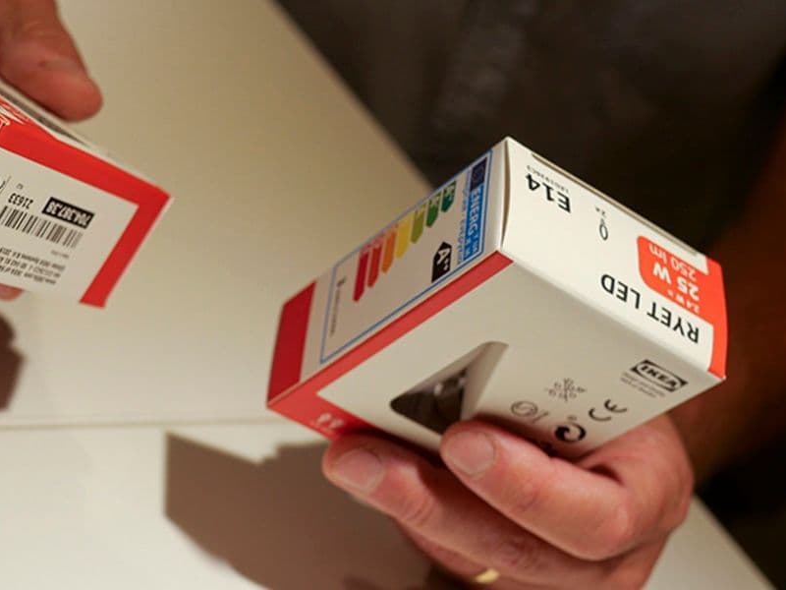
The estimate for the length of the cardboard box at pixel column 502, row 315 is 0.10 m.
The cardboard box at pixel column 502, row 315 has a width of 0.07 m.
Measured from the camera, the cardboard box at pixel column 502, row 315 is 0.34 m away.
